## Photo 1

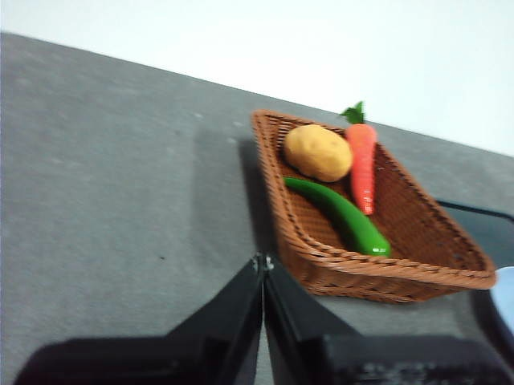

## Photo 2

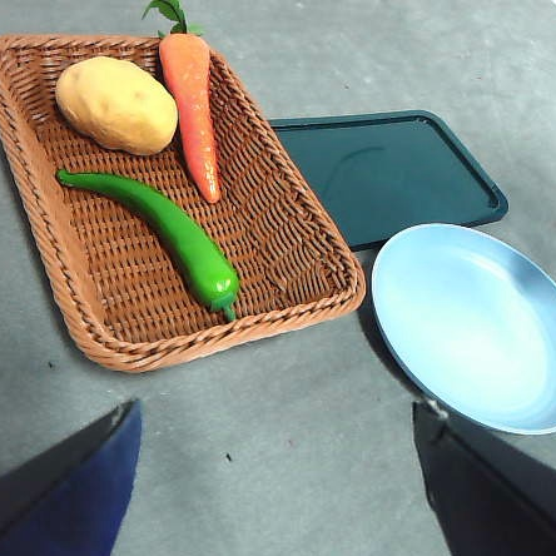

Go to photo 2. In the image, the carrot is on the left.
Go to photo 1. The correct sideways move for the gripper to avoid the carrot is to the left.
